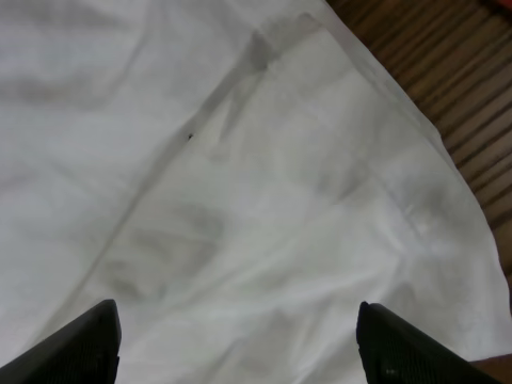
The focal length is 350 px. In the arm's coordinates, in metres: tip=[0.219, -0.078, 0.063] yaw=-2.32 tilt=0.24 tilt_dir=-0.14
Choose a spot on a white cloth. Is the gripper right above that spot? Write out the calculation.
White cloth: pixel (241, 228)
Spot straight below the gripper: (268, 227)
Offset right in the image ≈ -0.013 m
Offset up in the image ≈ -0.001 m
Image right, in the arm's axes = (cos(yaw), sin(yaw)) = (cos(-2.32), sin(-2.32)) = (-0.681, -0.732)
Image up, in the arm's axes = (-sin(yaw), cos(yaw)) = (0.732, -0.681)
Move = offset right · image right + offset up · image up = -0.013 · (-0.681, -0.732) + (-0.001) · (0.732, -0.681) = (0.008, 0.010) m
Goal = tip + move = (0.219, -0.078) + (0.008, 0.010) = (0.227, -0.068) m
Distance to move = √(0.008² + 0.010²) = 0.013 m
Lined up (within 0.02 m)? 0.013 < 0.02, so yes
